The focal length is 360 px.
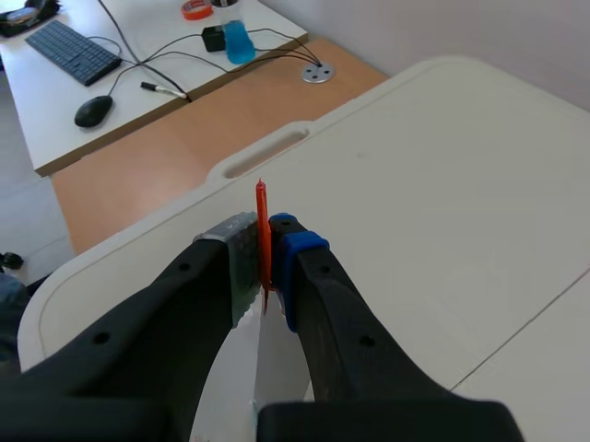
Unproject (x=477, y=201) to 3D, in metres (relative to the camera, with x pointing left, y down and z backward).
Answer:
(-0.151, -0.015, -0.306)

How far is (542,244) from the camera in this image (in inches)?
10.87

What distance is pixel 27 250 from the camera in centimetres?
153.9

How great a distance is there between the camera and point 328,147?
0.364m

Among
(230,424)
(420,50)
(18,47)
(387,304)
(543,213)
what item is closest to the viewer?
(230,424)

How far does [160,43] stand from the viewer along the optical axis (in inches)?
37.13

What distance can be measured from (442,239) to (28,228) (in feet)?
6.180

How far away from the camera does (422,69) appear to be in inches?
16.20

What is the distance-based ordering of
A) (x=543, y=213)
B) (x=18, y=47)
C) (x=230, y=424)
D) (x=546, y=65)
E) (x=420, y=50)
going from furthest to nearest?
(x=18, y=47)
(x=420, y=50)
(x=546, y=65)
(x=543, y=213)
(x=230, y=424)

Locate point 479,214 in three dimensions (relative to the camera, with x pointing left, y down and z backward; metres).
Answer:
(-0.149, -0.004, -0.299)

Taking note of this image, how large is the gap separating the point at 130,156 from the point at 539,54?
71.6 centimetres

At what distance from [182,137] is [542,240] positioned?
65.2cm

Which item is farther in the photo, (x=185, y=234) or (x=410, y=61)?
(x=410, y=61)

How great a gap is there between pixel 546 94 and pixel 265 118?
1.618 feet

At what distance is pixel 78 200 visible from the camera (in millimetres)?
674

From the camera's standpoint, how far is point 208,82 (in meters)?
0.815

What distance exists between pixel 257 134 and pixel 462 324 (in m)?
0.551

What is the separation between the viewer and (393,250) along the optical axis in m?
0.292

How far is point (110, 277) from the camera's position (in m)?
0.310

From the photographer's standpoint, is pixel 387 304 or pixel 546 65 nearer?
pixel 387 304

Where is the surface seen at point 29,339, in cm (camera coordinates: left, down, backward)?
(21.8, 9.7, -28.6)

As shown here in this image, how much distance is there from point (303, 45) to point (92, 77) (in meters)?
0.525

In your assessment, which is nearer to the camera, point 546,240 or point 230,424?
point 230,424
